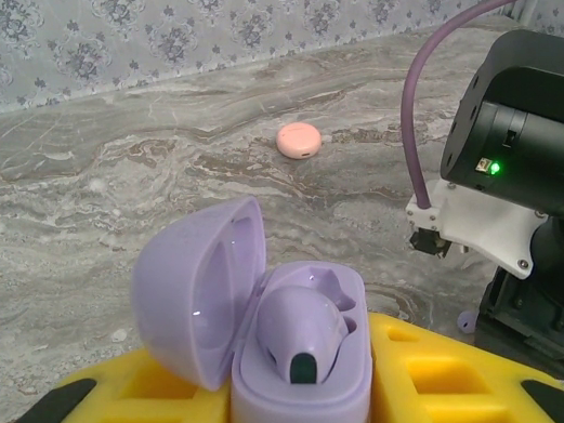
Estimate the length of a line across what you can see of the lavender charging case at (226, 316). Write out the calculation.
Physical size ~ 3.5 cm
Edges: (135, 316), (366, 316)
Size in the image = 366 - 135 = 231 px
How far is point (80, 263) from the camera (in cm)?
35.5
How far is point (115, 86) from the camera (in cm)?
54.7
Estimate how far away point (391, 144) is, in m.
0.487
